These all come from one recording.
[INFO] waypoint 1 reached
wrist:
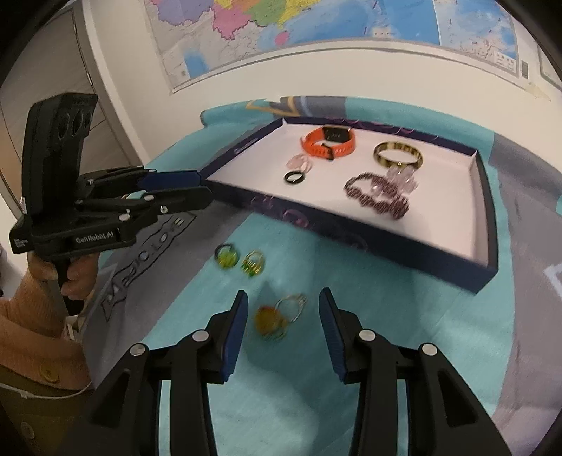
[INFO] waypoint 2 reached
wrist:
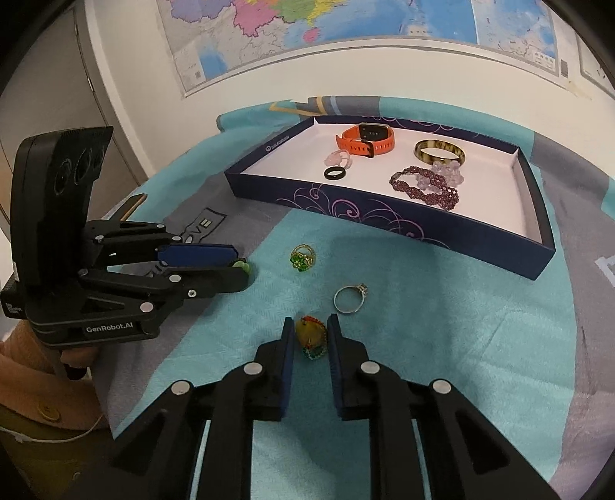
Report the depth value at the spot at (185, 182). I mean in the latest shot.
12.7 inches
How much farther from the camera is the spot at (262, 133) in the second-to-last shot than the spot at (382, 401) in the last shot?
9.2 inches
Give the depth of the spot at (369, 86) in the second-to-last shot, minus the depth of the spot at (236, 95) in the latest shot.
-7.6 inches
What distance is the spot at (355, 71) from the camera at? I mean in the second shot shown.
11.5 inches
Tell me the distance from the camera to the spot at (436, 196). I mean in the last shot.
6.7 inches
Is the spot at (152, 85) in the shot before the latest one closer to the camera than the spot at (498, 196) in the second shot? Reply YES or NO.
NO
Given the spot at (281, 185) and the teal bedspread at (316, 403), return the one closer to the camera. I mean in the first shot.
The teal bedspread at (316, 403)
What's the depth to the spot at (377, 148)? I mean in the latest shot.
9.2 inches
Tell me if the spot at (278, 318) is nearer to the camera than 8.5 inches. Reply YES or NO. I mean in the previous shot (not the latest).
YES
